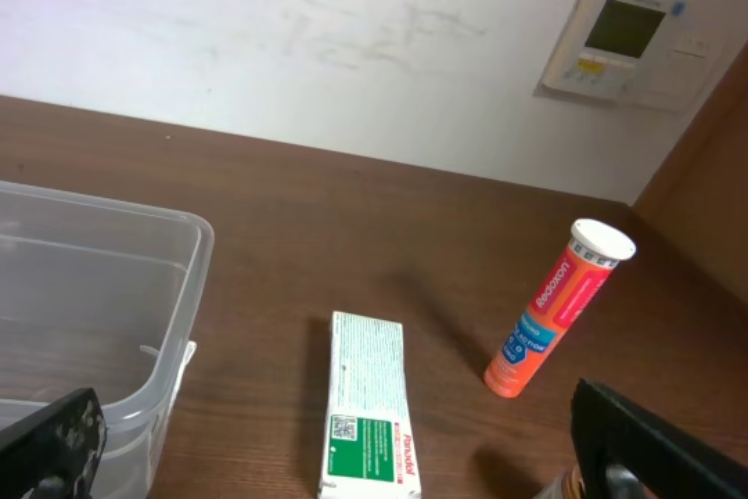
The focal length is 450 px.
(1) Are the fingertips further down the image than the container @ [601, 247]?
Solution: yes
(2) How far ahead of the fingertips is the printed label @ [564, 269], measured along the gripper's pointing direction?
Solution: 16.4 cm
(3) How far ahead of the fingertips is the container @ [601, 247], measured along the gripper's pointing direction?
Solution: 15.2 cm
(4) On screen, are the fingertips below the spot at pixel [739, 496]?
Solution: no
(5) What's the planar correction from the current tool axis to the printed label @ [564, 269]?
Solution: 14.4 cm right; 5.0 cm down
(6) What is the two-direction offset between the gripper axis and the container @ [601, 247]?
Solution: 15.4 cm right; 3.0 cm down
